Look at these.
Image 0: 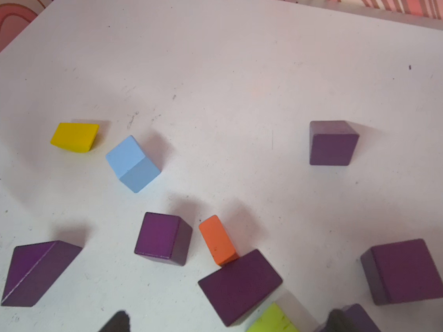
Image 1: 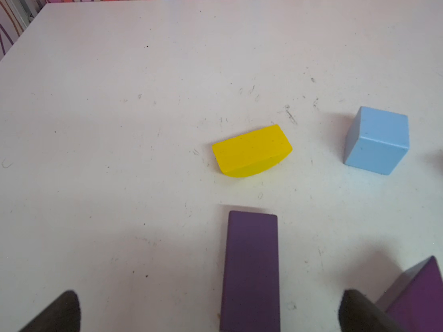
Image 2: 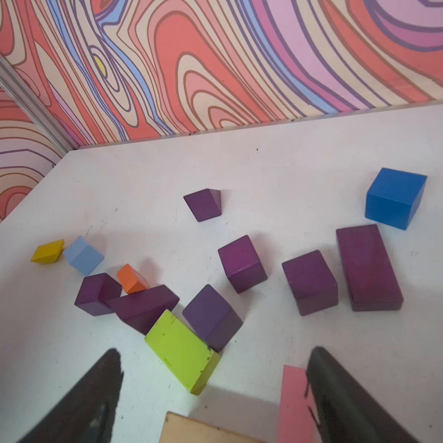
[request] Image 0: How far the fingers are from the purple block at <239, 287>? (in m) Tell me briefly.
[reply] About 0.075m.
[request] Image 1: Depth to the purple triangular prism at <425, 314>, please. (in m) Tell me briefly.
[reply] About 0.117m from the camera.
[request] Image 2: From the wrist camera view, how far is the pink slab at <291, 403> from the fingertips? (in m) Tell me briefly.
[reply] Estimated at 0.075m.
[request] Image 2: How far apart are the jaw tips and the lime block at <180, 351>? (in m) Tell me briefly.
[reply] Looks like 0.113m.
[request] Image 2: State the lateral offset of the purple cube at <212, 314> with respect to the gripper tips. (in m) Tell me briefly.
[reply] I'd say 0.003m to the left.
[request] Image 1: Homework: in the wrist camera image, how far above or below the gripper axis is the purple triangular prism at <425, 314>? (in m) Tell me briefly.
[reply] Looks like 0.023m down.
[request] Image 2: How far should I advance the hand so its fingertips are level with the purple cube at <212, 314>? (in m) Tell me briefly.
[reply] About 0.075m along the axis.
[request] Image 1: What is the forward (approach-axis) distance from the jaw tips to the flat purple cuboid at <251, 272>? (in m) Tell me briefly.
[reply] 0.040m forward.
